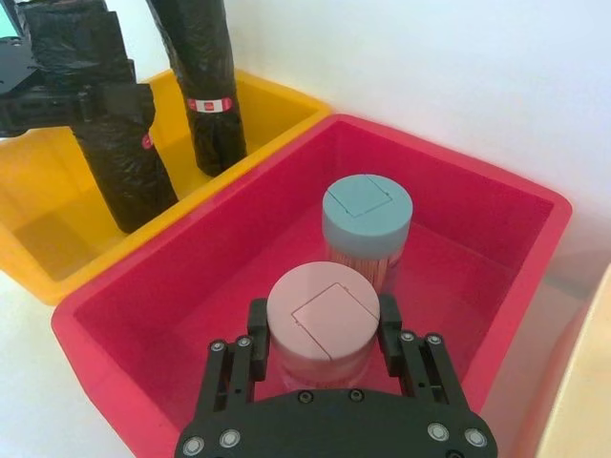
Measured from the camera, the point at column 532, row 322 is 0.237 meters away.
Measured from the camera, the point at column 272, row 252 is 0.278 meters away.
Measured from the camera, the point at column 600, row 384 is 0.204 meters away.
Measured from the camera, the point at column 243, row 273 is 0.267 meters away.
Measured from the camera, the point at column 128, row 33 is 0.430 meters away.
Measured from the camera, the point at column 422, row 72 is 0.237 meters away.
